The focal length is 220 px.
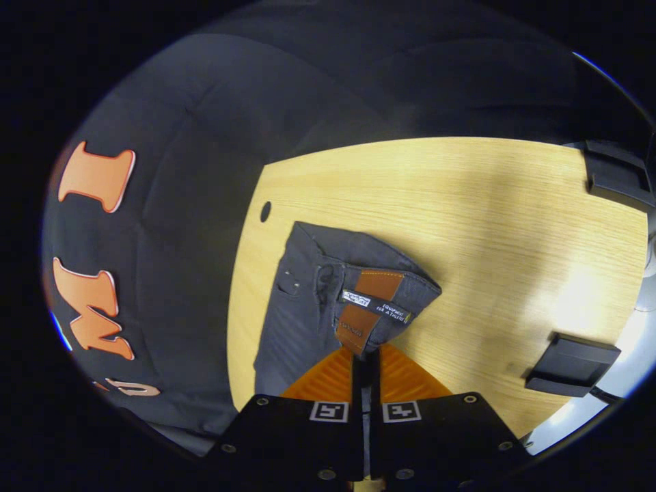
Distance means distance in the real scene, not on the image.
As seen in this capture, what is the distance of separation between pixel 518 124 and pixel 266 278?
0.97 m

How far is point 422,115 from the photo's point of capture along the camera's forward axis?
602 mm

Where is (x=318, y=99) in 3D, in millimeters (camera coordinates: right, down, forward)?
(-48, -481, 502)

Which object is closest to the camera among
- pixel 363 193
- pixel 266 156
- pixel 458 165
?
pixel 458 165

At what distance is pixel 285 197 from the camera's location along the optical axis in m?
0.44

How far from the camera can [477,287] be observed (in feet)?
0.50

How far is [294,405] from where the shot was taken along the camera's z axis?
64 millimetres

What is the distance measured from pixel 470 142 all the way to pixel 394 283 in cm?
19.5

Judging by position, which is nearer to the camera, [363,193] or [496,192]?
[496,192]

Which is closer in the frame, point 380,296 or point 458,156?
point 380,296

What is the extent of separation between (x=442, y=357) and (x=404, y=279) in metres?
0.10

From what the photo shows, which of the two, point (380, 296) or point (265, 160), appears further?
point (265, 160)

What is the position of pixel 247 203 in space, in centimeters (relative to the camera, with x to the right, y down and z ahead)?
(-23.2, -13.3, 57.9)

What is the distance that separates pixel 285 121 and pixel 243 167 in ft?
0.61

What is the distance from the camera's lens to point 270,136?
532 mm

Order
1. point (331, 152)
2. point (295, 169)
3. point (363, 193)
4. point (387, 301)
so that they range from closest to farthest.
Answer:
point (387, 301) → point (363, 193) → point (331, 152) → point (295, 169)

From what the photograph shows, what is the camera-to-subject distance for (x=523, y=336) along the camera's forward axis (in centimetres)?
10.9

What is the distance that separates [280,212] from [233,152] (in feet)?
0.86

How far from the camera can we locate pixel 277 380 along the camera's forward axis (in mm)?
341

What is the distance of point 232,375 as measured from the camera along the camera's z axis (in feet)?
2.01

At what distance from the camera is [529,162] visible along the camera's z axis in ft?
0.41

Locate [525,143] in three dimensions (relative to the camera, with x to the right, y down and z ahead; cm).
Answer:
(19.0, -12.3, 12.7)

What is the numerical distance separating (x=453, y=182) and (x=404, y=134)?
639mm
